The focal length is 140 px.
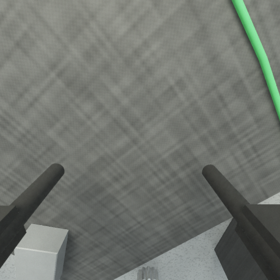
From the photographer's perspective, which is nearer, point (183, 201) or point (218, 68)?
point (218, 68)

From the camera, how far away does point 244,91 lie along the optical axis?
0.104 meters

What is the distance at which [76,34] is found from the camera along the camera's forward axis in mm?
90

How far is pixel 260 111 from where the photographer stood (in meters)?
0.110

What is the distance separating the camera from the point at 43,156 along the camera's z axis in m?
0.120

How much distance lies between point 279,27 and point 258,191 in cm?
13.5

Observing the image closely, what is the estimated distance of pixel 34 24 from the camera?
0.088 metres

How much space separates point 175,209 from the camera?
14.5 cm

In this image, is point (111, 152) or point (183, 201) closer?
point (111, 152)

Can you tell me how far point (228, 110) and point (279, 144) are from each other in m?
0.059

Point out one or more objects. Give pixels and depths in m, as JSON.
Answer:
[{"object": "gear", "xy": [147, 273], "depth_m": 0.174}, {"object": "block", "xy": [41, 253], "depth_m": 0.129}]

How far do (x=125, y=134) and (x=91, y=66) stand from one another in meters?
0.053

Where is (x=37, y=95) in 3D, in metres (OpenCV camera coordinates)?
(-0.074, -0.032, 0.102)

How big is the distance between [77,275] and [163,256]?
0.114m

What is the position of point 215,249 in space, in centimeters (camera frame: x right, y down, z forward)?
(9.0, 13.1, 16.9)

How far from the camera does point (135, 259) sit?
0.173 metres

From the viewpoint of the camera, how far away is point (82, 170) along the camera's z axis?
126mm
